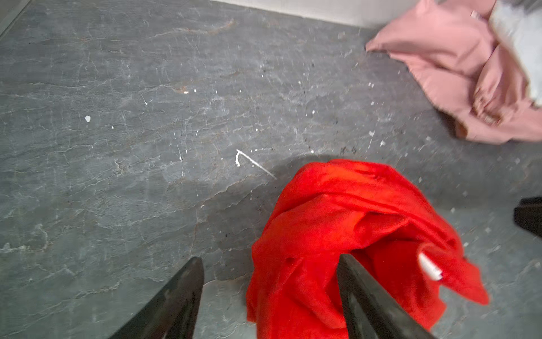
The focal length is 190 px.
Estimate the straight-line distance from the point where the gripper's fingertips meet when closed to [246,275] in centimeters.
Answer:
13.6

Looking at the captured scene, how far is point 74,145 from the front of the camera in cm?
23.5

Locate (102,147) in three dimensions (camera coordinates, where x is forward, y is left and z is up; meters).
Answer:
(0.241, 0.214, 0.016)

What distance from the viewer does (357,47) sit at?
47.2cm

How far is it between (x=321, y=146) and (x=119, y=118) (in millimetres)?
298

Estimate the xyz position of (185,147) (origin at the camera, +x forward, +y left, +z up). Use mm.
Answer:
(263, 119, 18)

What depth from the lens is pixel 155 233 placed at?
21.0 centimetres

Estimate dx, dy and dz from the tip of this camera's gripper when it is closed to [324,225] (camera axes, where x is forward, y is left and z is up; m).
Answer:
(0.065, -0.045, 0.001)

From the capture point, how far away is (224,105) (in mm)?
309

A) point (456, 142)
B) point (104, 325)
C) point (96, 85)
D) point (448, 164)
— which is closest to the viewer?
point (104, 325)

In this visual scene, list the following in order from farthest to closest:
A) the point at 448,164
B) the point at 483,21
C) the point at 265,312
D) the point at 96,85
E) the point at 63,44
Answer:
the point at 483,21, the point at 448,164, the point at 63,44, the point at 96,85, the point at 265,312

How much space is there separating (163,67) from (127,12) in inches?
6.15

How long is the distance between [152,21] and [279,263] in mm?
454

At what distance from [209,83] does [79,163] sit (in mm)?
202

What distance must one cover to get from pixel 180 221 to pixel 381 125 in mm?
369

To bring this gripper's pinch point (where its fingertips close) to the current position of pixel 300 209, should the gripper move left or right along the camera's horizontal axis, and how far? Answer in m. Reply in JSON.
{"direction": "right", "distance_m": 0.028}

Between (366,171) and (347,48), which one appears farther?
(347,48)

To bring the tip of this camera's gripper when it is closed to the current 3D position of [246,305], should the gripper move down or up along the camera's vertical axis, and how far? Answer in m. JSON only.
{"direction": "down", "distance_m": 0.089}

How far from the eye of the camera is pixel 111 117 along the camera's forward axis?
26.1cm

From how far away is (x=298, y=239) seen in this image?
153 mm

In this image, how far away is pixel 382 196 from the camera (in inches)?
7.00

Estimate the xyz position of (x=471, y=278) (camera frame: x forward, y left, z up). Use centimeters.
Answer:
(14.4, -15.2, -8.3)

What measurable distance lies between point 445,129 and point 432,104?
6.3cm

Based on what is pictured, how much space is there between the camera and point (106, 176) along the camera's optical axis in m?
0.226

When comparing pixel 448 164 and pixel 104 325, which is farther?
pixel 448 164

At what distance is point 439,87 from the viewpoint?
0.431 metres

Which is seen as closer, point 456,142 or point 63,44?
point 63,44
